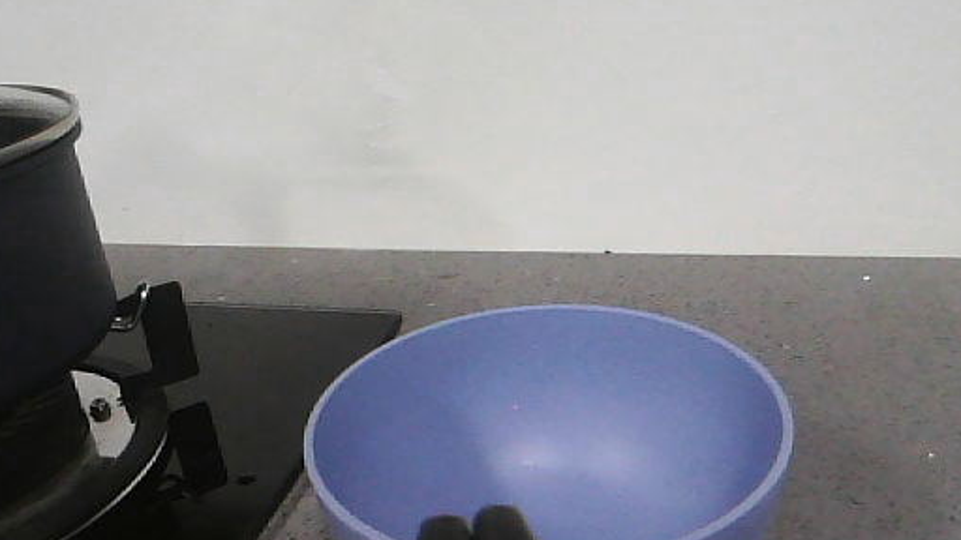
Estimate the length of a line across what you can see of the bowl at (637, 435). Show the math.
Real size ~ 14.2 cm
Edge pixels: (314, 408), (771, 517)
Size in the image = sqrt((771 - 314)**2 + (517 - 408)**2) = 470 px
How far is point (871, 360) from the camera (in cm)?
43.8
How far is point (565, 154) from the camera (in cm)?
56.2
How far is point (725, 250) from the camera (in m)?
0.568
